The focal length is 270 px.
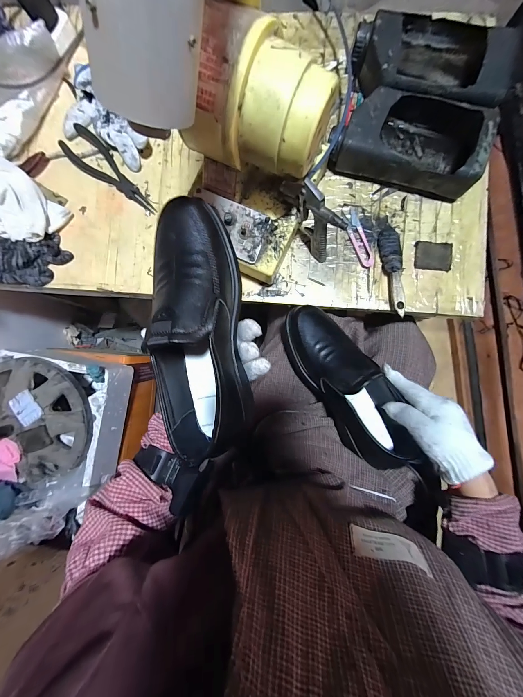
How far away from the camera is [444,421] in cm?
32.4

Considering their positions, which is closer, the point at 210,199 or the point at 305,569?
the point at 305,569

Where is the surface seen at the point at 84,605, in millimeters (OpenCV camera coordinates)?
(-126, 183, 191)

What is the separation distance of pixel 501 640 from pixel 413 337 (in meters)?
0.38

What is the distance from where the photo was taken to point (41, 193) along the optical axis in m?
0.45

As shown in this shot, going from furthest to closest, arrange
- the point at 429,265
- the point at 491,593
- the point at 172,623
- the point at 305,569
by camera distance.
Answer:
the point at 429,265
the point at 491,593
the point at 305,569
the point at 172,623

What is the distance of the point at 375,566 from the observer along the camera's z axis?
0.22 m

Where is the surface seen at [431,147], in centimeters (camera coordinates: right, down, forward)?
(27.8, -32.9, 43.9)

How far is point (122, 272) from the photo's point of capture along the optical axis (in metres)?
0.46

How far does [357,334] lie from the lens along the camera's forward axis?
50.1 cm

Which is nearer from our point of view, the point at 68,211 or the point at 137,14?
the point at 137,14

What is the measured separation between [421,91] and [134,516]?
68.3cm

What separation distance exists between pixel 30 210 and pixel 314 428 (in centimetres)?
57.9

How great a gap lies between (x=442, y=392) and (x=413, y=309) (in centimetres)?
64.3

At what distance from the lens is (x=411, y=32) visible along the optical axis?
1.373 feet

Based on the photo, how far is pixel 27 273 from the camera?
44.3cm

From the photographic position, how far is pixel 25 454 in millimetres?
581

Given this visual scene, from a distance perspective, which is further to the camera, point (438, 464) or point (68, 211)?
point (68, 211)

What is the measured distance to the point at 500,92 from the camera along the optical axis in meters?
0.37

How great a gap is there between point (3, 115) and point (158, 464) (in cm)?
60.8

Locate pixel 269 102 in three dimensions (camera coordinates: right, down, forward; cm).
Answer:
(0.8, -22.8, 24.9)

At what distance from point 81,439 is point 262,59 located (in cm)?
70.7

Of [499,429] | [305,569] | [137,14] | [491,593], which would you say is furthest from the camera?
[499,429]
